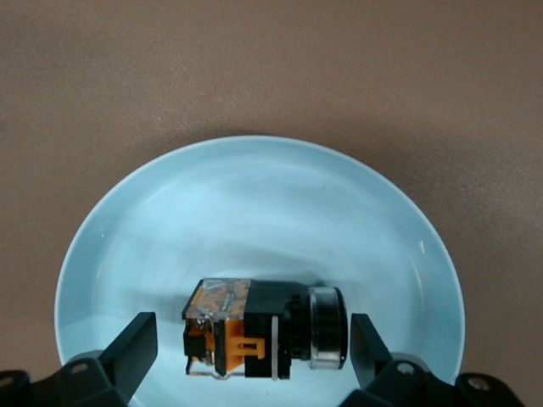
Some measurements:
Input: i need the depth for the spot at pixel x=110, y=180
Tell me briefly.
Output: Maybe 6.2 inches.
Input: Depth estimate for the spot at pixel x=184, y=281, please. Tell me briefly.
Output: The depth is 6.3 inches.
Input: I need to know which of the spot at pixel x=153, y=164 and the spot at pixel x=189, y=383 is farther from the camera. Tell me briefly.
Output: The spot at pixel x=189, y=383 is further away.
Input: Am I right that the spot at pixel x=125, y=392 is closer to the camera than the spot at pixel x=134, y=253, or not? Yes or no?
Output: yes
Input: Could you estimate how far the spot at pixel x=174, y=109 is from the camera? Tell me briefly.
Output: About 5.9 inches.
Input: I need the actual distance from the spot at pixel x=184, y=281 to the spot at pixel x=125, y=392, not the on-screen one. Tell me briefly.
Output: About 2.0 inches, straight-line.
Input: Judging from the image, how far is the spot at pixel x=134, y=253 from the spot at pixel x=174, y=109? Tell me briefly.
Output: 2.8 inches
